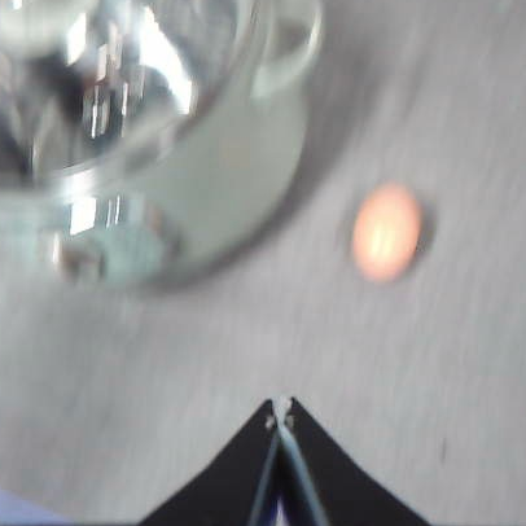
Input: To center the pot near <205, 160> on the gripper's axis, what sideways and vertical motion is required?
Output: Left 43 millimeters; up 27 millimeters
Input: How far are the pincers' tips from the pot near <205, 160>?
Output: Approximately 231 millimeters
